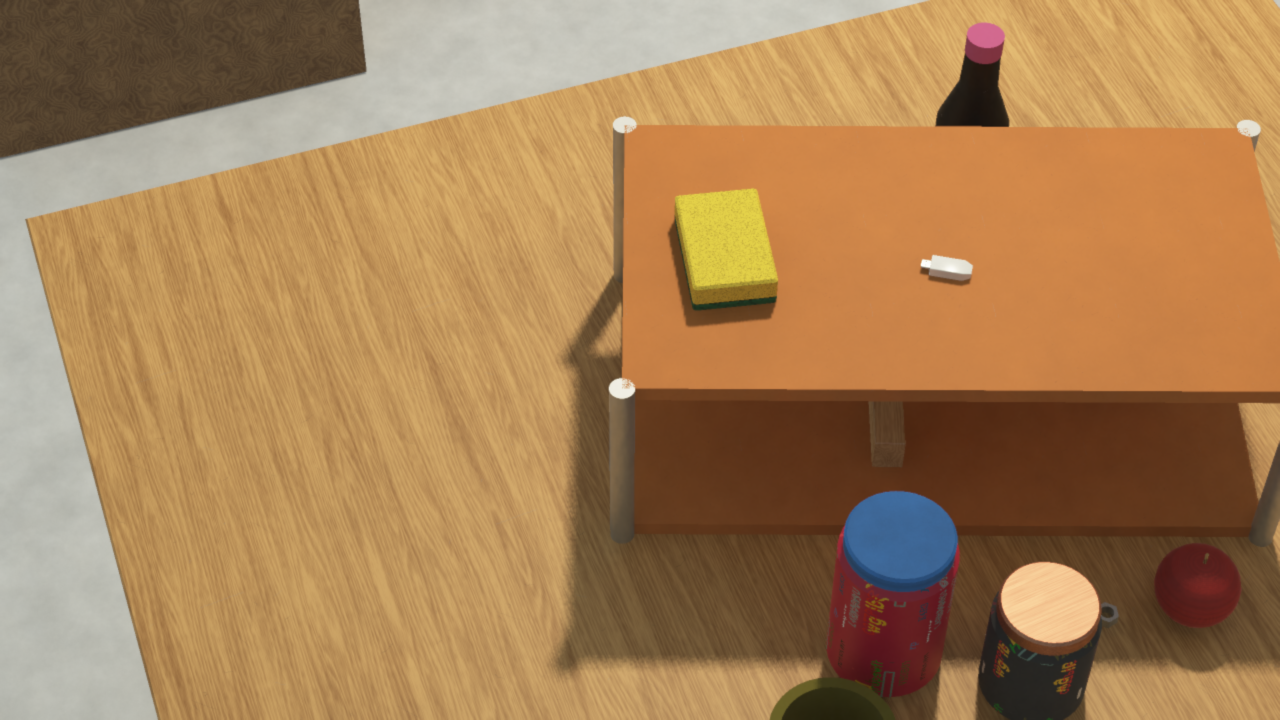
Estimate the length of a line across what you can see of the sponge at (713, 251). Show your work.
Physical span ≈ 6.7 cm
Opposite edges: (682, 258), (768, 240)
Span in pixels = sqrt((768 - 682)^2 + (258 - 240)^2) = 88 px
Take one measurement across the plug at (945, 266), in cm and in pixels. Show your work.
Physical span ≈ 3.8 cm
Opposite edges: (921, 263), (971, 271)
Span in pixels = sqrt((971 - 921)^2 + (271 - 263)^2) = 51 px
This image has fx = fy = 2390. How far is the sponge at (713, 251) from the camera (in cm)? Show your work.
Depth = focal length * physical span / span in pixels = 2390 * 6.7 / 88 = 182.0 cm
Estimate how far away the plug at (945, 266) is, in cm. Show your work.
Depth = focal length * physical span / span in pixels = 2390 * 3.8 / 51 = 178.1 cm
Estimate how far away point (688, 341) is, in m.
1.756
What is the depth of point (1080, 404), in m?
1.932
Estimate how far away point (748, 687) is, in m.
1.772
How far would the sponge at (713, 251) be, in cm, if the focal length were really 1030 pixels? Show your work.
Depth = focal length * physical span / span in pixels = 1030 * 6.7 / 88 = 78.4 cm
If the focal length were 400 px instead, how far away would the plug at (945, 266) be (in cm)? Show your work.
Depth = focal length * physical span / span in pixels = 400 * 3.8 / 51 = 29.8 cm
